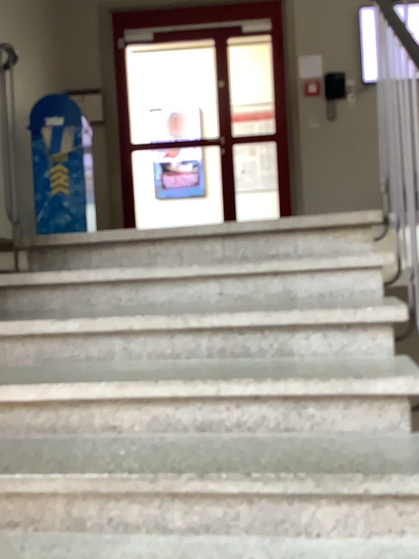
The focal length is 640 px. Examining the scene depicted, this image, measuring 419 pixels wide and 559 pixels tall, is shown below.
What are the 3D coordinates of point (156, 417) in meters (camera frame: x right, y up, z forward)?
(-0.16, -0.40, 1.88)

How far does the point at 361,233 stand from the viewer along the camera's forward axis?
265cm

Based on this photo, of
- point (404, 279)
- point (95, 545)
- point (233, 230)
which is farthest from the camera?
point (233, 230)

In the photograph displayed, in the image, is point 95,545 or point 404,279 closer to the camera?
point 95,545

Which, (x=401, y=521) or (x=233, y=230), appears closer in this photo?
(x=401, y=521)

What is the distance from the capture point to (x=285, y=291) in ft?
7.68

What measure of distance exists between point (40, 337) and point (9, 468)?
2.03 feet

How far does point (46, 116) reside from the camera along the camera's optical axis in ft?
14.6

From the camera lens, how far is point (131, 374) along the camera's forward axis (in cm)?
197

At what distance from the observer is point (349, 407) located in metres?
1.80

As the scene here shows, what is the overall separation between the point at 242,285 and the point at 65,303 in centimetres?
67

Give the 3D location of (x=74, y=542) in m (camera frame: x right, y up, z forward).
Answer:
(-0.32, -0.62, 1.51)

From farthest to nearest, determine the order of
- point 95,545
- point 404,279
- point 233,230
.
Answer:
1. point 233,230
2. point 404,279
3. point 95,545

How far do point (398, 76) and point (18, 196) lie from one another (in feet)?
5.89

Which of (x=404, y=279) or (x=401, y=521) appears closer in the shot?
(x=401, y=521)

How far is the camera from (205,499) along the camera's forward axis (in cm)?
159

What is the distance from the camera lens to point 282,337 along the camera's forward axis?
2.11 m

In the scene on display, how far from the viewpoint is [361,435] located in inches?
65.9

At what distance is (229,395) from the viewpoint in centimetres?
184

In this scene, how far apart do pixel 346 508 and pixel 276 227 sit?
54.8 inches

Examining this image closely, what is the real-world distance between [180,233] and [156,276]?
0.92ft

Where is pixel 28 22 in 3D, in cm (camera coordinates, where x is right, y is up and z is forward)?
(-138, 196, 479)

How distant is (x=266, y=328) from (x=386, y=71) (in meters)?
1.08
